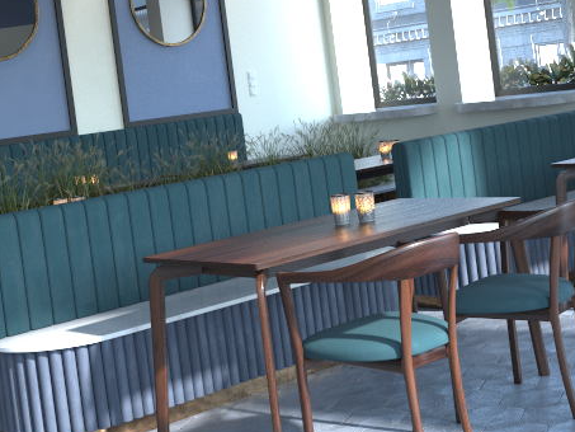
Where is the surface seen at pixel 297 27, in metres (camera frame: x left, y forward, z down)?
(-0.10, 11.35, -1.92)

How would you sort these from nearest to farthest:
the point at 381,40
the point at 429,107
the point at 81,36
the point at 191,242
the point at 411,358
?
the point at 411,358
the point at 191,242
the point at 81,36
the point at 429,107
the point at 381,40

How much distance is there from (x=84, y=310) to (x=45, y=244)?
35cm

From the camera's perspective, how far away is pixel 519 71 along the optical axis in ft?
34.3

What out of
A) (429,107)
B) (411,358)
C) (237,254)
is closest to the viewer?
(411,358)

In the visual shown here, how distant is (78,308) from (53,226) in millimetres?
371

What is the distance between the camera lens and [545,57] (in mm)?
10211

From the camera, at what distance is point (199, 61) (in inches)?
416

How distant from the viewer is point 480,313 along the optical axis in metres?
4.20

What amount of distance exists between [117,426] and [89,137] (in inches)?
213

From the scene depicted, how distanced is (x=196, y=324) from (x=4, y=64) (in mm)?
5151

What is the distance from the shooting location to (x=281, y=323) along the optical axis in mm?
5123

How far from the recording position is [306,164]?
5759 mm

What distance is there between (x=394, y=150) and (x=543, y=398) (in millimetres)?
2155

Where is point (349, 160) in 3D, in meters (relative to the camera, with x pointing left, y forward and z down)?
(-0.33, 5.95, -0.29)

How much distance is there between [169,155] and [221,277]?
4975mm

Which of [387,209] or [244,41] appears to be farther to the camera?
[244,41]

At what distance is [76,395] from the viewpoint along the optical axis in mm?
4488

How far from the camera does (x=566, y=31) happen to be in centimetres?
999

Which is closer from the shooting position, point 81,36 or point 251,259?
point 251,259

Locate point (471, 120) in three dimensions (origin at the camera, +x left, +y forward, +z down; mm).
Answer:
(-1698, 10355, -886)

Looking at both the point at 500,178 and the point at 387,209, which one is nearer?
the point at 387,209

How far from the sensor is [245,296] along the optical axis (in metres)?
4.95
